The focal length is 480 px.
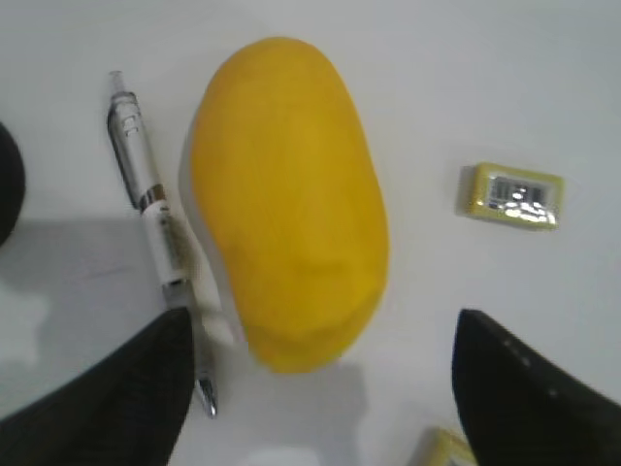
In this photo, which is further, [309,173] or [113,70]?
[113,70]

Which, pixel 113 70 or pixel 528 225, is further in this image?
pixel 113 70

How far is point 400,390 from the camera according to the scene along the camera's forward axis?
0.193 m

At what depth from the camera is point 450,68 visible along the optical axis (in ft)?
0.662

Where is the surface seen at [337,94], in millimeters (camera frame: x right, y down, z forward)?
(9, -42, 168)

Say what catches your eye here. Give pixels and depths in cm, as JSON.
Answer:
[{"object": "pen", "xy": [159, 234], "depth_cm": 19.2}, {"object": "mango", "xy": [286, 193], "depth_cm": 15.3}]

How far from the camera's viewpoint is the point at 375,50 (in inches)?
8.02

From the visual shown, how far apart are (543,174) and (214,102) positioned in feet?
0.427

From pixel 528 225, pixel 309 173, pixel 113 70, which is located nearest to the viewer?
pixel 309 173

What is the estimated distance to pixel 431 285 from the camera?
195 mm

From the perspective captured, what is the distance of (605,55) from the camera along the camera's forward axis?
0.199 m

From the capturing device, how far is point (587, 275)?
19.3cm

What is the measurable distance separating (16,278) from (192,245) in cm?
7.7

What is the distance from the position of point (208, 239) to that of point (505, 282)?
123mm

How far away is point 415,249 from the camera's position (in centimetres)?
19.7

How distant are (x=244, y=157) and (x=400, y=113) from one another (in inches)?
3.04

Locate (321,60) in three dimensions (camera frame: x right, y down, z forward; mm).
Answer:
(4, -56, 173)

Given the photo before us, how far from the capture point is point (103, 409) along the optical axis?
7.5 centimetres
